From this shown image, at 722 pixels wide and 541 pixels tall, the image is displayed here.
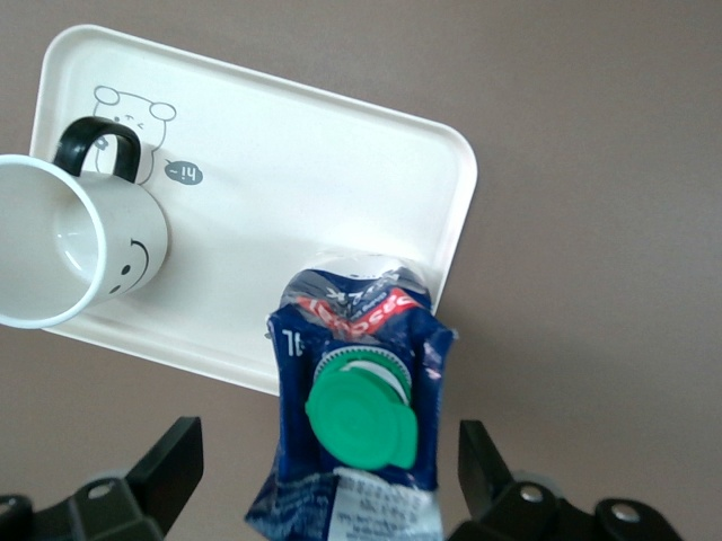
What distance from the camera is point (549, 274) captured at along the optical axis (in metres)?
0.321

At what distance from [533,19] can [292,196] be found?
20.6 centimetres

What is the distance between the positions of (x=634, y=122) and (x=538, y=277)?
0.417 feet

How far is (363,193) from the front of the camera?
0.313m

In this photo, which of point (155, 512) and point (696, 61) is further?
point (696, 61)

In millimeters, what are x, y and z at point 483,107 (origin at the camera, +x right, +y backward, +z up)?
(84, -306, 116)

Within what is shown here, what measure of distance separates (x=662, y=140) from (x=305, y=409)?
0.308m

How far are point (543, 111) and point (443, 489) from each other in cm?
29.9

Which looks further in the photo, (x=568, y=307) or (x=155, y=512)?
(x=568, y=307)

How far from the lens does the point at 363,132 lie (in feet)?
1.008

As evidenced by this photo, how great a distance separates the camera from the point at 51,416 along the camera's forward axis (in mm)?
348

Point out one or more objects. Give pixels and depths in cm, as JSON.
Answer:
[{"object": "milk", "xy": [362, 416], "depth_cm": 15.8}]

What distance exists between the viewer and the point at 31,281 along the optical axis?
26.1cm

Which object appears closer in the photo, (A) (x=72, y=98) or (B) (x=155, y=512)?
(B) (x=155, y=512)

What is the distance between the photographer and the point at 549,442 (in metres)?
0.340

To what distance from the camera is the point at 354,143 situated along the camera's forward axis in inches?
12.13

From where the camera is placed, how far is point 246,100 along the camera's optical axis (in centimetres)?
30.6

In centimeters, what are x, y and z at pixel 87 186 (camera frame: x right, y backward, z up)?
(-14.9, -23.3, 4.6)
